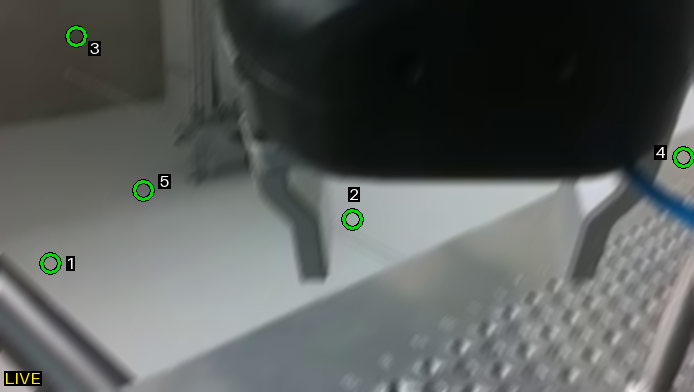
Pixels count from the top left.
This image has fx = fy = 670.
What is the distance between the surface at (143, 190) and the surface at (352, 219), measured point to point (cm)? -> Around 61 cm.
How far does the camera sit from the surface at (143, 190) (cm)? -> Around 194 cm.
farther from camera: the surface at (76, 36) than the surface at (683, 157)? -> Yes.
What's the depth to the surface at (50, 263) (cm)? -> Around 157 cm.
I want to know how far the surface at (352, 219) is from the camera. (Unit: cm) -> Around 175 cm.
